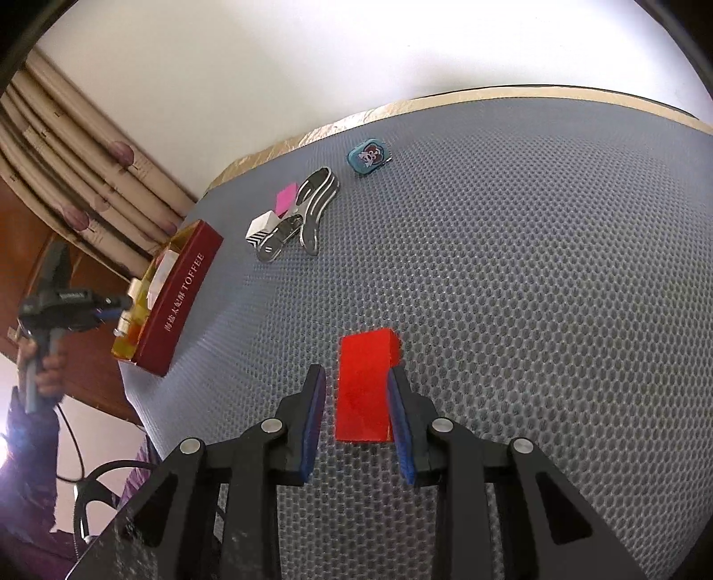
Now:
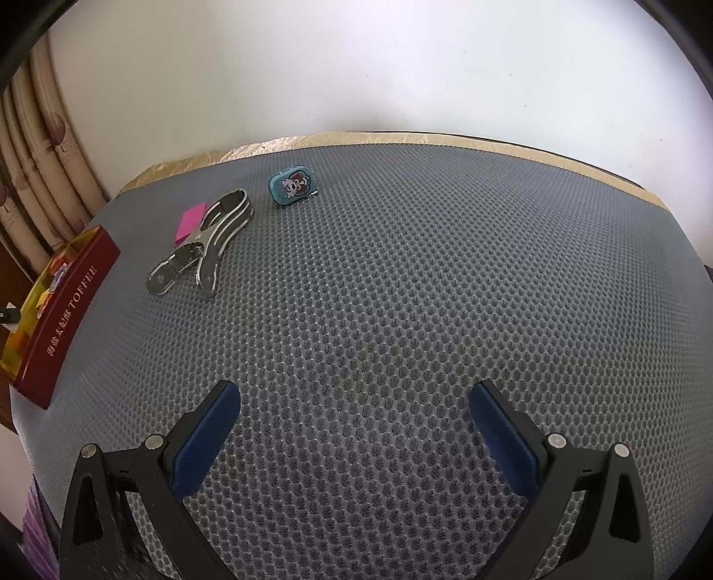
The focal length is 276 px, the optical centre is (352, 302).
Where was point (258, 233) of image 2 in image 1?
[346, 202]
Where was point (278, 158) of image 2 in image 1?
[351, 134]
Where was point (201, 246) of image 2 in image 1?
[300, 217]
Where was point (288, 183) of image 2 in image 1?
[364, 155]
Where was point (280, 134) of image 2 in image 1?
[348, 112]
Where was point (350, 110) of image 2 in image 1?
[405, 80]
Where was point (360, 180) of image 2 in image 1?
[428, 143]
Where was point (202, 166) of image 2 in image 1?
[282, 153]
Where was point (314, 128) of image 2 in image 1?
[377, 101]
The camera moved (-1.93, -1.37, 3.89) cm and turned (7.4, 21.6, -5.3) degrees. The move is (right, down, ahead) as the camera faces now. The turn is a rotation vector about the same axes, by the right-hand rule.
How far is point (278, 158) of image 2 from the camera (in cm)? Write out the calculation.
Same point in image 1: (351, 134)
Lens distortion: too large to triangulate
Depth ≈ 40.3 cm
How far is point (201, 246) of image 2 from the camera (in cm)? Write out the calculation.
Same point in image 1: (300, 217)
Lens distortion: too large to triangulate
Depth ≈ 25.7 cm
